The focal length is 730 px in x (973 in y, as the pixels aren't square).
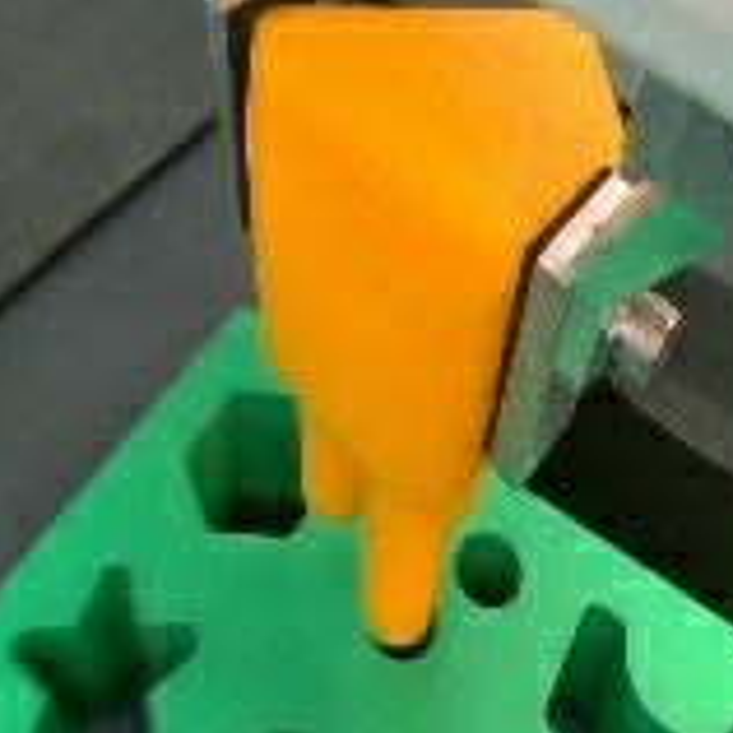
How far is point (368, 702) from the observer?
0.679ft

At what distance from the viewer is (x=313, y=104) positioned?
12.6cm

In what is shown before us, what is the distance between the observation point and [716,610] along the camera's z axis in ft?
0.92

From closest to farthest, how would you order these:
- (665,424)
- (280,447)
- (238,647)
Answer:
(238,647) → (665,424) → (280,447)

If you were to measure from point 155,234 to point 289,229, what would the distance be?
28.4cm

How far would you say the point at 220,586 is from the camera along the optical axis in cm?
22.6

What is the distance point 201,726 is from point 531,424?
0.421 feet

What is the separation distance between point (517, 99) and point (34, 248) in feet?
1.07

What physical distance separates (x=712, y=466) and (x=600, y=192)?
0.17 meters

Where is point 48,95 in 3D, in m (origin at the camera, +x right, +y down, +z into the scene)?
(-0.169, -0.108, 0.389)

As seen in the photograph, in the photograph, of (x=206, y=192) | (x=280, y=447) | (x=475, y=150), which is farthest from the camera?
(x=206, y=192)

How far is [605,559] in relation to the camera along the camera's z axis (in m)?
0.24

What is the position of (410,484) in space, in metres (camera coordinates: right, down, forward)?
(0.009, 0.017, 0.142)

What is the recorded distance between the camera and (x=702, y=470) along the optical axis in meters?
0.26

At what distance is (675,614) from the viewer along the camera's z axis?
0.23 meters

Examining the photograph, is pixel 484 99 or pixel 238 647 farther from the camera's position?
pixel 238 647

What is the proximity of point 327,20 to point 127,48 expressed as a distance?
326 millimetres

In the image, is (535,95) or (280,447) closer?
(535,95)

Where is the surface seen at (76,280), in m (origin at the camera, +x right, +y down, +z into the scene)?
(-0.151, -0.033, 0.376)

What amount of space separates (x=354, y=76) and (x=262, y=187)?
2.3 centimetres

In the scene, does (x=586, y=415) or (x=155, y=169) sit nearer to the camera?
(x=586, y=415)

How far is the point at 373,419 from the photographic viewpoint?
14.1 cm

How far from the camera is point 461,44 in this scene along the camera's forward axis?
13.8 centimetres
